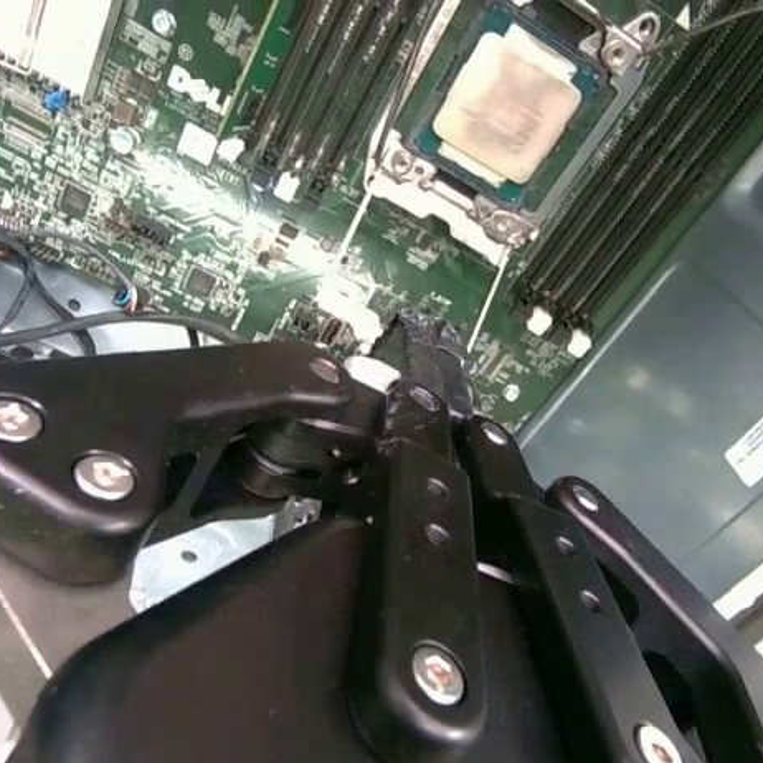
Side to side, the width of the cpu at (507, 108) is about 0.04m.
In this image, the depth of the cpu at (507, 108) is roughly 0.23m.
